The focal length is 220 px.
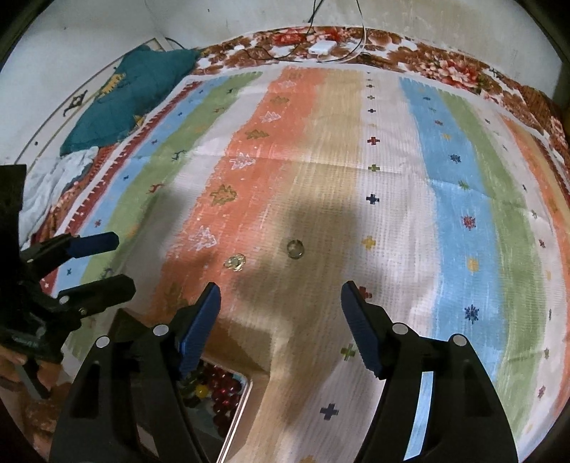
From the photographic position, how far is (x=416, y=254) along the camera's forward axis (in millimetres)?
205

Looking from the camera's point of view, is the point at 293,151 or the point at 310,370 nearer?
the point at 310,370

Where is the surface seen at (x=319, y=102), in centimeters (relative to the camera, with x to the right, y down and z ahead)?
(7.2, -26.5, 38.3)

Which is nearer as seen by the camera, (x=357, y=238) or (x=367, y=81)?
(x=357, y=238)

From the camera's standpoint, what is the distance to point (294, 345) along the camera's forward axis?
0.183 metres

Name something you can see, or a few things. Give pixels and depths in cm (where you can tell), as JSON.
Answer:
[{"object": "gold ornate ring", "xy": [235, 263]}, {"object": "plain silver ring", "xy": [295, 248]}, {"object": "teal cloth", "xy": [124, 96], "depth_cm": 47.9}]

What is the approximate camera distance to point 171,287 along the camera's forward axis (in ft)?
0.752

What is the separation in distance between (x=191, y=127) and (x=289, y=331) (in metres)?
0.441

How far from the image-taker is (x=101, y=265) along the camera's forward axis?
258 mm

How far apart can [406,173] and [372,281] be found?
0.534ft

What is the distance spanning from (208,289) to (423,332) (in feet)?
0.636

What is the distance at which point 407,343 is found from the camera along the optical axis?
6.4 centimetres

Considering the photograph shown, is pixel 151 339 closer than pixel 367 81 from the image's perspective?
Yes

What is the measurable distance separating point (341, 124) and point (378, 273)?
261 millimetres

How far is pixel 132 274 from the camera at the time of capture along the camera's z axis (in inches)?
9.59

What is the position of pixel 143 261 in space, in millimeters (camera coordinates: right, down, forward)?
(-191, 39, 251)

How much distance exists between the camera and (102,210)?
331mm

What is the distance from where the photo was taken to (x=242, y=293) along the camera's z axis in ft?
0.712
